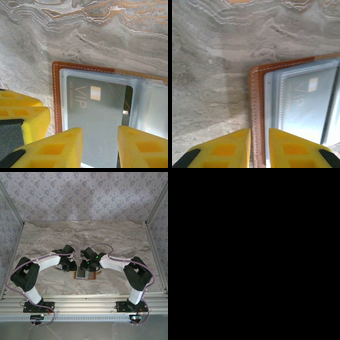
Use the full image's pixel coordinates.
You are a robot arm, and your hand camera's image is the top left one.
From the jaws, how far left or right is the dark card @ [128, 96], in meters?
right 0.021
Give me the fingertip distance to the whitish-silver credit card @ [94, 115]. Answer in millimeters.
33
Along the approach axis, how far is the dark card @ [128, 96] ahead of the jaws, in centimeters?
2.2
